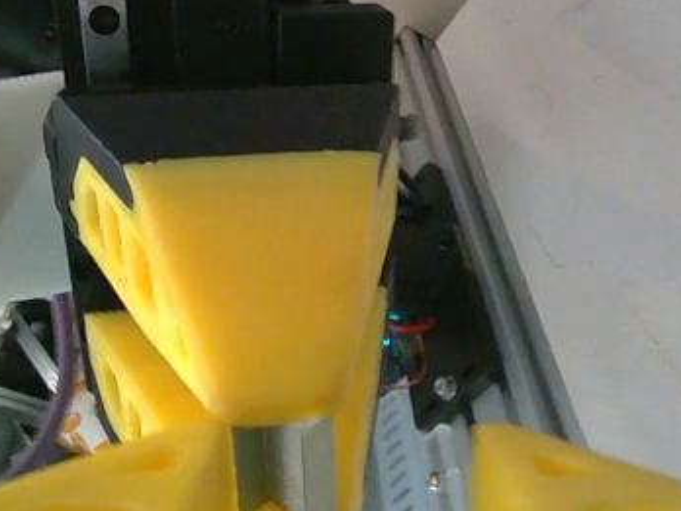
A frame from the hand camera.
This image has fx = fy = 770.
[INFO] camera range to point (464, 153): 54.4 centimetres
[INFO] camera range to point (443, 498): 42.6 centimetres
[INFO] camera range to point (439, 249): 48.4 centimetres
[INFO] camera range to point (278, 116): 11.5 centimetres
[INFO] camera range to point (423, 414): 45.6 centimetres
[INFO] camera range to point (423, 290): 47.8 centimetres
